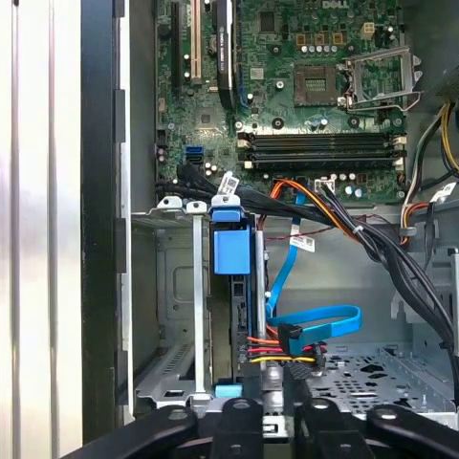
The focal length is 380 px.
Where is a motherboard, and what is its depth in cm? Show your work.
Position in the image: (275, 90)
Edges: (158, 103), (414, 103)
Span in the image = 414 − 158 = 256 px
Real span ≈ 24.5 cm
Depth = focal length × real span / span in the image = 380 × 24.5 / 256 = 36.4 cm
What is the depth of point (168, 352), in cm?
34.5
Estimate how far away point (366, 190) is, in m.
0.371
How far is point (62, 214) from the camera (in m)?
0.391
